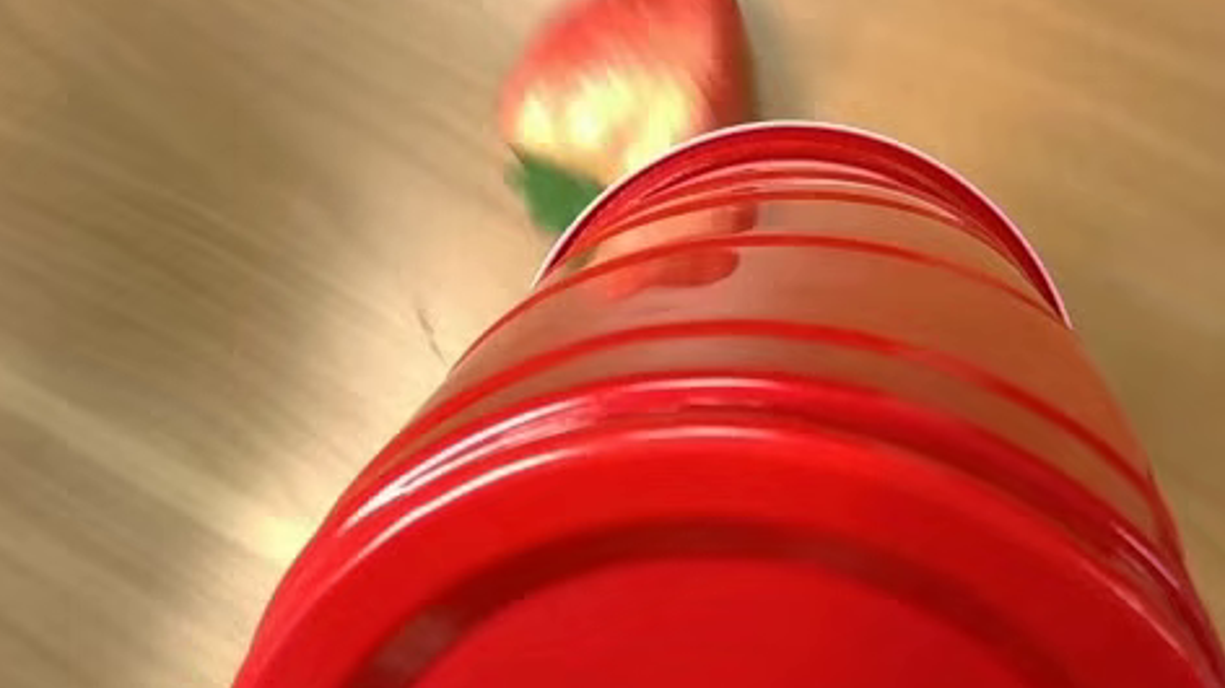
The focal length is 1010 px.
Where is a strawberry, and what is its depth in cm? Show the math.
Pixel: (629, 71)
Edge pixels: (510, 146), (738, 10)
Apparent span = sqrt((738 - 510)^2 + (146 - 10)^2) = 265 px
Real span ≈ 6.9 cm
Depth = focal length * real span / apparent span = 1010 * 6.9 / 265 = 26.3 cm
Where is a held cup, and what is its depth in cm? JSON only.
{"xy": [756, 647], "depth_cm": 5.2}
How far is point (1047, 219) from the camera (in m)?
0.28
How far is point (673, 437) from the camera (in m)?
0.05
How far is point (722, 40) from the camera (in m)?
0.26
